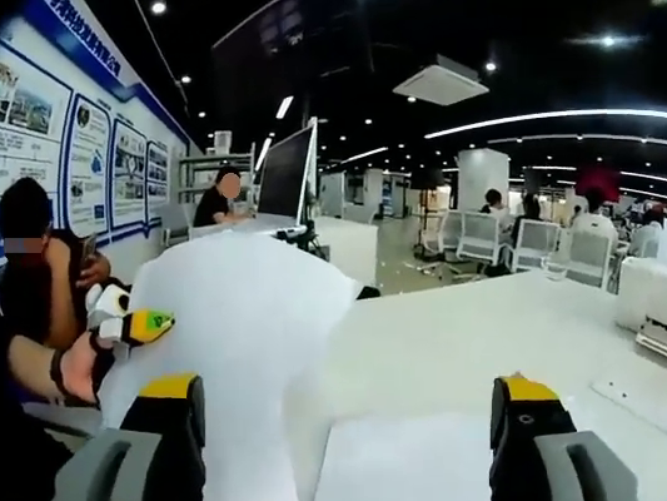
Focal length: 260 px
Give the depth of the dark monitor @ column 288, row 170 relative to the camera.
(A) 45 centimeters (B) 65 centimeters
B
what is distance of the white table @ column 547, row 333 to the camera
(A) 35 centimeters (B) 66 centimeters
A
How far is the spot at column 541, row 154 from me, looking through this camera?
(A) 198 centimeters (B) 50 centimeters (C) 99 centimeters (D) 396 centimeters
D
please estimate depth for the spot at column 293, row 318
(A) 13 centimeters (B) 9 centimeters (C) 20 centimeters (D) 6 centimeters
C
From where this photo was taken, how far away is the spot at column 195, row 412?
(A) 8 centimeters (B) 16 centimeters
A
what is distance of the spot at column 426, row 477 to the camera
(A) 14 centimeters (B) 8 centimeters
A
